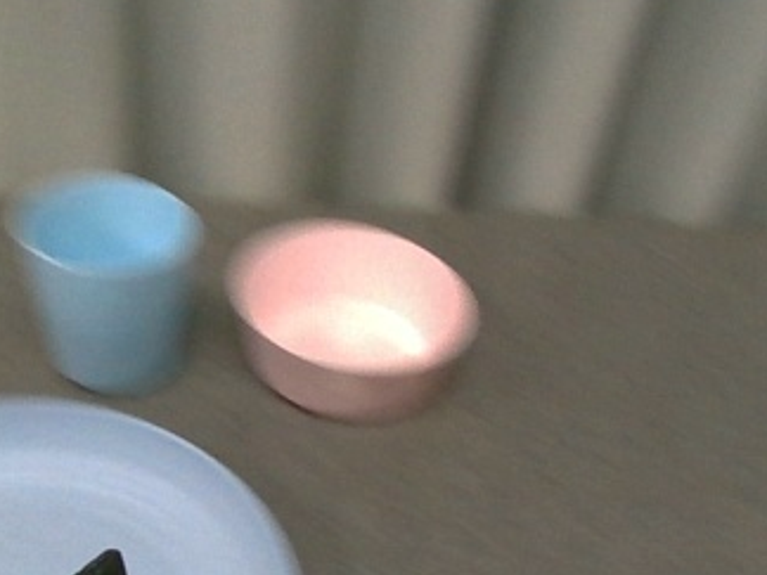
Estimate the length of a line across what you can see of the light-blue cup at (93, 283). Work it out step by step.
True size: about 7.2 cm
Endpoints: (27, 283), (192, 283)
Size in the image = 192 - 27 = 165 px
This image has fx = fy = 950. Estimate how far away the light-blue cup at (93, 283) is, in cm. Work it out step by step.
Depth = focal length * true size / size in the image = 950 * 7.2 / 165 = 41.5 cm
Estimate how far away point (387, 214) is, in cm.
63.6
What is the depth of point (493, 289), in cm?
58.5
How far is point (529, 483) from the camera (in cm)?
45.8
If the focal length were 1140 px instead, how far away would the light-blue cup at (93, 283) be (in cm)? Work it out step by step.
Depth = focal length * true size / size in the image = 1140 * 7.2 / 165 = 49.7 cm
